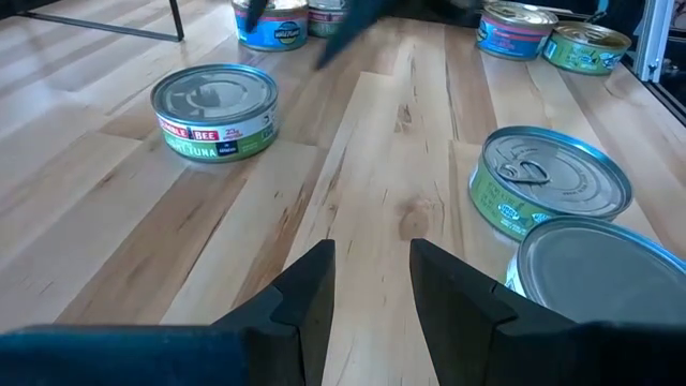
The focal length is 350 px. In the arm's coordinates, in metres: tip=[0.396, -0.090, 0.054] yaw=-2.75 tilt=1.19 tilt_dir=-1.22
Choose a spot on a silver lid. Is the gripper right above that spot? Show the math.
Silver lid: at (215, 94)
Spot straight below the gripper: (355, 349)
Gap right in the picture ≈ -0.097 m
Gap up in the picture ≈ 0.154 m
Picture right, in the arm's axes = (cos(yaw), sin(yaw)) = (cos(-2.75), sin(-2.75)) = (-0.924, -0.382)
Picture up, in the arm's axes = (-sin(yaw), cos(yaw)) = (0.382, -0.924)
Move = gap right · picture right + gap up · picture up = -0.097 · (-0.924, -0.382) + 0.154 · (0.382, -0.924) = (0.148, -0.105) m
Target = tip + move = (0.396, -0.090) + (0.148, -0.105) = (0.544, -0.195) m
Length of the move = √(0.148² + (-0.105)²) = 0.181 m
Lined up (within 0.02 m)? 0.181 ≥ 0.02, so no
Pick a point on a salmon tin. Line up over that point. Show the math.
Salmon tin: at (516, 26)
Spot straight below the gripper: (355, 349)
Gap right in the picture ≈ 0.189 m
Gap up in the picture ≈ 0.359 m
Picture right, in the arm's axes = (cos(yaw), sin(yaw)) = (cos(-2.75), sin(-2.75)) = (-0.924, -0.382)
Picture up, in the arm's axes = (-sin(yaw), cos(yaw)) = (0.382, -0.924)
Move = gap right · picture right + gap up · picture up = 0.189 · (-0.924, -0.382) + 0.359 · (0.382, -0.924) = (-0.037, -0.404) m
Target = tip + move = (0.396, -0.090) + (-0.037, -0.404) = (0.359, -0.494) m
Length of the move = √((-0.037)² + (-0.404)²) = 0.406 m
Lined up to begin with (within 0.02 m)? 0.406 ≥ 0.02, so no
